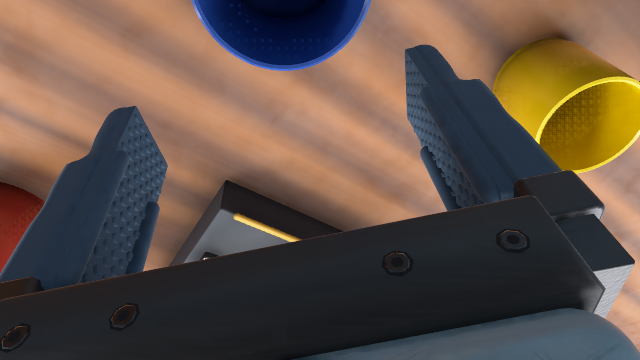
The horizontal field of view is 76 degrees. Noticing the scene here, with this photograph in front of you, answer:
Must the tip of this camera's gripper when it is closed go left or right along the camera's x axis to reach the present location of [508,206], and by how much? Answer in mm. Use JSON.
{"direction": "right", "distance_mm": 46}

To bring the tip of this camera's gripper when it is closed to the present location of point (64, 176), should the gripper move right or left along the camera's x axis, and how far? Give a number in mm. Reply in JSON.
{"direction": "left", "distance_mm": 56}

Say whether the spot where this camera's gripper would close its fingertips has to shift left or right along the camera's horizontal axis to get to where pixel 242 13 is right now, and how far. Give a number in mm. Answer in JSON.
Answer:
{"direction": "left", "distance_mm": 27}

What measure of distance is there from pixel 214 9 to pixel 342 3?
65 millimetres

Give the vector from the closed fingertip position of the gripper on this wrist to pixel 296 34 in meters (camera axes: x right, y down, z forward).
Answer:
(0.003, -0.052, 0.068)

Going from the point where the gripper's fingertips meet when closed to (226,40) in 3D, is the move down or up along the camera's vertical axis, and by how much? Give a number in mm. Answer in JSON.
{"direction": "up", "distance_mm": 36}

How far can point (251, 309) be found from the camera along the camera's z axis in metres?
0.061

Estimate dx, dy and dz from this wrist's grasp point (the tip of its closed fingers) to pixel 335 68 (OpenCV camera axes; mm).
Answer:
(25, -45, 109)

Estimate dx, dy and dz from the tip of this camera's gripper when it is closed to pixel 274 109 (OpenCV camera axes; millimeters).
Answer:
(-15, -22, 123)

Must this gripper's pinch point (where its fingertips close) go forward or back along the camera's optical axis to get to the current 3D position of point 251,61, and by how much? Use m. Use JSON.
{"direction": "forward", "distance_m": 0.033}

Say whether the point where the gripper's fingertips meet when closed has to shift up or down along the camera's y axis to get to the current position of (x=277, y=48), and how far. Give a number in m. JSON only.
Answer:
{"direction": "up", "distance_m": 0.040}

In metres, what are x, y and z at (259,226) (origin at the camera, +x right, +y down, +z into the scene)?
(-0.043, 0.033, 0.287)

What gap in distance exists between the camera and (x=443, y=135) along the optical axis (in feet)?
0.345

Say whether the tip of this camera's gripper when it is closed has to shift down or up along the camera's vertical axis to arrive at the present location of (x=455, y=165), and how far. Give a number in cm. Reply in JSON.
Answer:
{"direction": "down", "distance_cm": 2.2}

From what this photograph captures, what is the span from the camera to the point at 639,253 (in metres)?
0.399

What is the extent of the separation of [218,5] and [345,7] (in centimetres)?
6.1

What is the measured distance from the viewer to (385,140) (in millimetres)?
296

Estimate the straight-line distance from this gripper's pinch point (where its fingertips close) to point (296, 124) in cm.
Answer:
13.2

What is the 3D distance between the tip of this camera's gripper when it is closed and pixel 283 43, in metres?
0.073

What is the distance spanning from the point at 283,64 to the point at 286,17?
6.3cm
